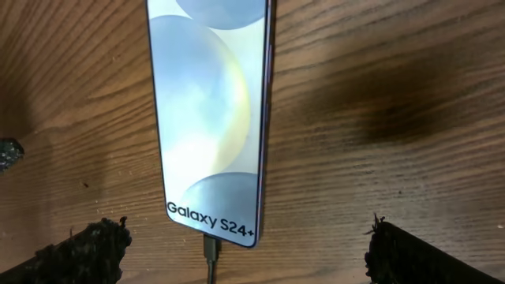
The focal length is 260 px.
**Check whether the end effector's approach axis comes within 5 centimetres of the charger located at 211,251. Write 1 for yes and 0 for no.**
0

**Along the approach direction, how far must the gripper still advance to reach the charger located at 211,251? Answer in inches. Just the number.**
2.7

